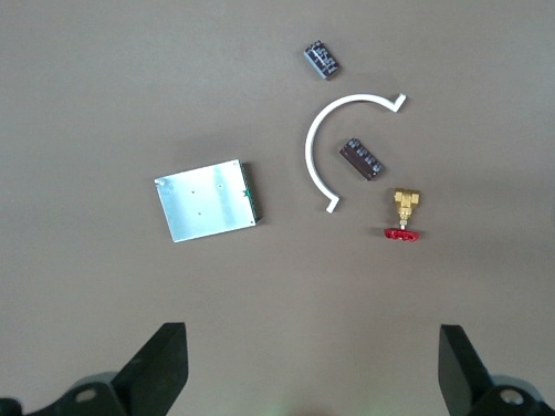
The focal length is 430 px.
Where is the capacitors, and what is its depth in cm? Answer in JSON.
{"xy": [322, 60], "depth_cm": 58.7}
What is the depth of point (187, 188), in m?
0.62
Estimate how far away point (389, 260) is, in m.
0.66
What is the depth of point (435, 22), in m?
0.59
